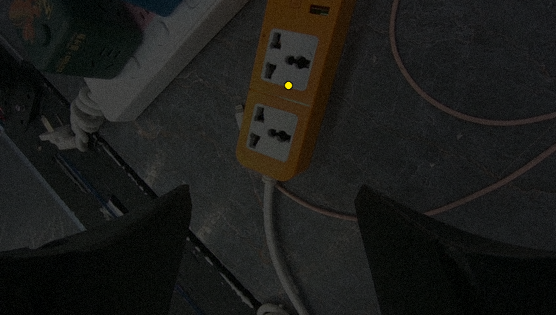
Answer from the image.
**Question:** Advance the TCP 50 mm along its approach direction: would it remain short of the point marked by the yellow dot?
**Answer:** Yes

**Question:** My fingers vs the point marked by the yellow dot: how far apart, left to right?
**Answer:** Around 10 mm to the right.

